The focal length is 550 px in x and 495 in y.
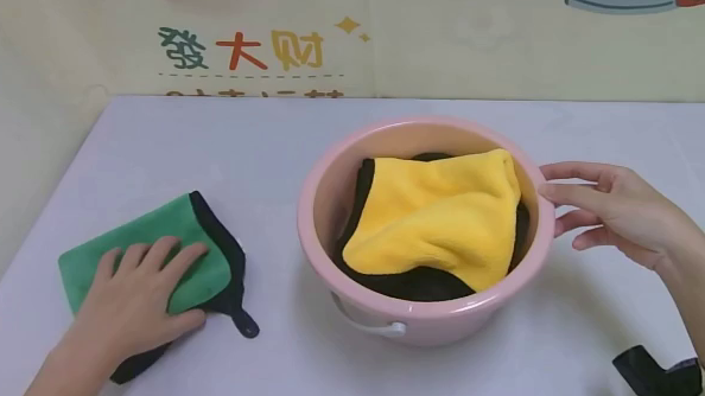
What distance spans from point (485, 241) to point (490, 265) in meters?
0.02

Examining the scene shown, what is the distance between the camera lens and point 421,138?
0.48m

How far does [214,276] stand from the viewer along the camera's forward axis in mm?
549

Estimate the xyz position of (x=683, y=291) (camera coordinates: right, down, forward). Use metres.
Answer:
(0.223, 0.071, 0.369)

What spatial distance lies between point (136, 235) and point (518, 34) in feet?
1.55

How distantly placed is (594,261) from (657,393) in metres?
0.16

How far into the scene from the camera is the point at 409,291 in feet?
1.62

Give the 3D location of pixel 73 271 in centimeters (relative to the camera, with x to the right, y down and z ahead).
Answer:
(-27.0, 7.5, 58.3)

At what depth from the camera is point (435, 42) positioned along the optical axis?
0.61 m

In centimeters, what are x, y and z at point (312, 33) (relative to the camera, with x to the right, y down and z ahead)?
(-4.8, -21.1, 61.9)

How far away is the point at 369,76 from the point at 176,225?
0.956ft

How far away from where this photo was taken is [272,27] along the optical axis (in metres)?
0.61

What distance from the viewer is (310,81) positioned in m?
0.69

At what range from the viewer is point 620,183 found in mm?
398

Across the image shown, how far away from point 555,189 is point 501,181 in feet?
0.14

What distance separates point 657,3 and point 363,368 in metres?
0.50

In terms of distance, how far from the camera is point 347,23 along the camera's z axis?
23.58 inches

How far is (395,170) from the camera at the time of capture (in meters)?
0.48
